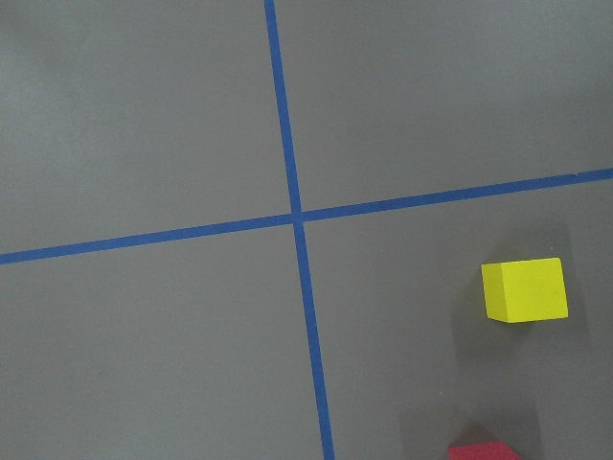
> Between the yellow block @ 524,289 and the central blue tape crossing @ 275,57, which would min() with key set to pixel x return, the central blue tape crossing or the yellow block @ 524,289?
the central blue tape crossing
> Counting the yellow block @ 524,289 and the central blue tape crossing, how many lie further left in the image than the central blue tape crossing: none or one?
none
